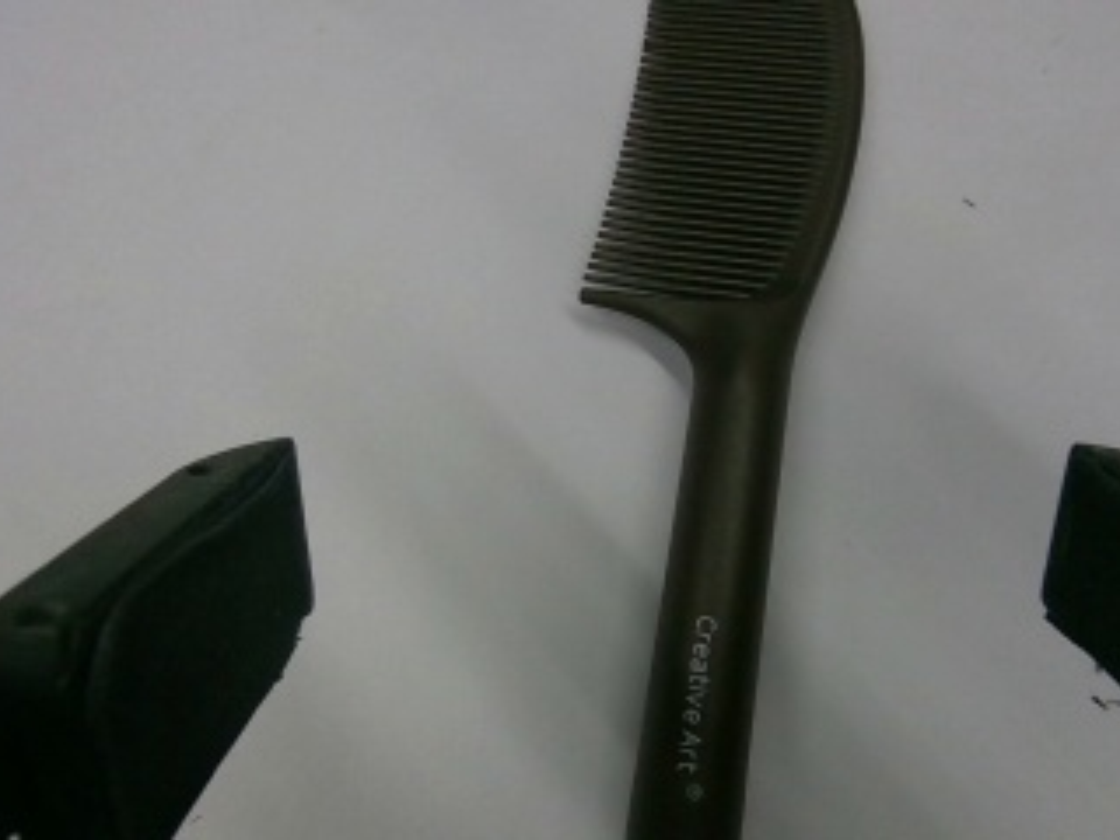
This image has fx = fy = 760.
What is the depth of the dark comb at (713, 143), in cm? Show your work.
True size ≈ 4.9 cm
Endpoints: (630, 123), (847, 176)
Size in pixels = √((847 - 630)² + (176 - 123)²) = 223 px
Depth = focal length × true size / size in pixels = 760 × 4.9 / 223 = 16.7 cm
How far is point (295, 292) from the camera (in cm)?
16.5
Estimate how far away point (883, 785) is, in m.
0.140
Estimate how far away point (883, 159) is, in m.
0.172
